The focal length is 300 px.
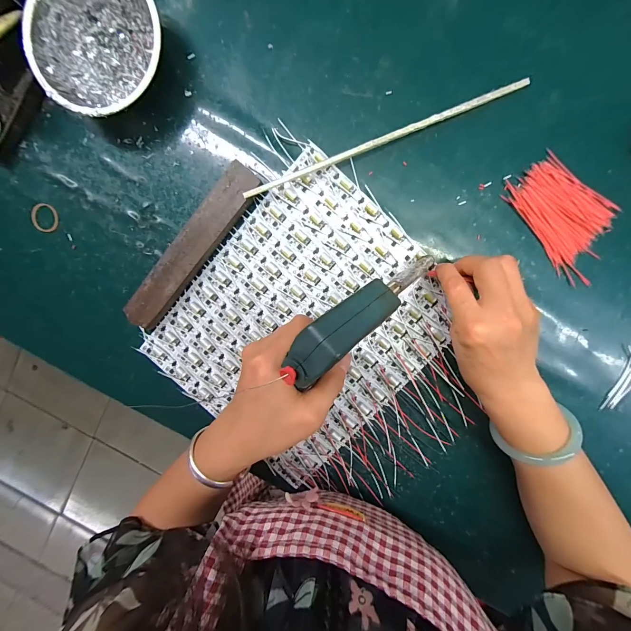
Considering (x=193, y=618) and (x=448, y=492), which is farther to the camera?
(x=448, y=492)

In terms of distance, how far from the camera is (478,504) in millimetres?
331

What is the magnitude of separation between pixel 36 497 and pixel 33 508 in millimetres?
115

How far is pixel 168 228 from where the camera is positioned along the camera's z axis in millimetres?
321

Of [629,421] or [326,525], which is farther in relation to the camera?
[629,421]

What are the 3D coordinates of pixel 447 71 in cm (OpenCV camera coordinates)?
(12.3, -22.7, 27.5)

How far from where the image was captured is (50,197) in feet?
1.062

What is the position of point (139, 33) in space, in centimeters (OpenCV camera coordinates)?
(-17.2, -27.6, 28.8)

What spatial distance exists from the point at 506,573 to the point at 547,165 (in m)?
0.438

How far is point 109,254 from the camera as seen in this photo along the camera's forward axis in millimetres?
333

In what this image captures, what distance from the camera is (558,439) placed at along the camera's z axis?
0.255 meters

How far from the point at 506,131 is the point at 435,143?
0.065 m

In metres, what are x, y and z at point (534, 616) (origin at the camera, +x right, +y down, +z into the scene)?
(0.185, 0.255, 0.250)

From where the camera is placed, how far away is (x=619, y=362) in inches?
11.85

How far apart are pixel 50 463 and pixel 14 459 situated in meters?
0.136

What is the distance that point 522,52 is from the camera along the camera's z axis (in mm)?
268

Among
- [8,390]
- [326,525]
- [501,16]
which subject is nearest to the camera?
[326,525]

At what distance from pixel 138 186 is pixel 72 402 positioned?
1.254 metres

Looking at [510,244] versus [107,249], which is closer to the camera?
[510,244]

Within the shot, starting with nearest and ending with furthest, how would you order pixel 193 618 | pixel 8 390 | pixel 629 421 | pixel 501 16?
pixel 193 618 < pixel 501 16 < pixel 629 421 < pixel 8 390

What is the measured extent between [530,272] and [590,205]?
7.7 cm

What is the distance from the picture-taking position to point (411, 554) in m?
0.231

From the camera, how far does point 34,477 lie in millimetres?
1215
